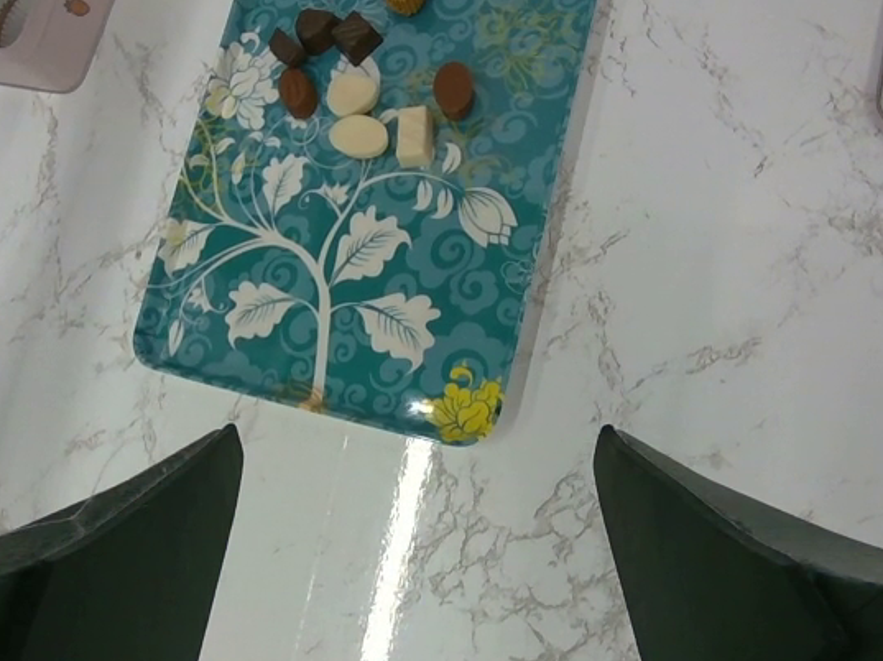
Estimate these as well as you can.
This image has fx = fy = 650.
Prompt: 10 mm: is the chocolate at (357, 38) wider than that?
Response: Yes.

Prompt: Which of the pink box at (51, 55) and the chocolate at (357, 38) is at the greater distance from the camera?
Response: The pink box is the more distant one.

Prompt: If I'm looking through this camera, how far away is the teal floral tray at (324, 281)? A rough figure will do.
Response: The depth is 42 cm.

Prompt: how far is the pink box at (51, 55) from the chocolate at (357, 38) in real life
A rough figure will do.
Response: Around 26 cm.

